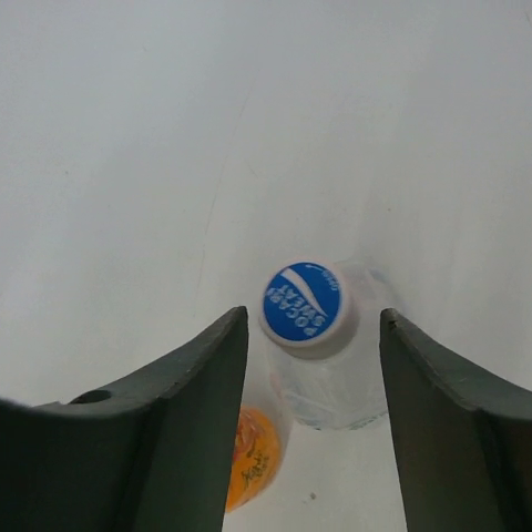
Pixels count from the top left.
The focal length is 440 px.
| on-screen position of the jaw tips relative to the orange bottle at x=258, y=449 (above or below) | Above. |
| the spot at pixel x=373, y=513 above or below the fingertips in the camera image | Below. |
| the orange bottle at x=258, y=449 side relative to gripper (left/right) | Left. |
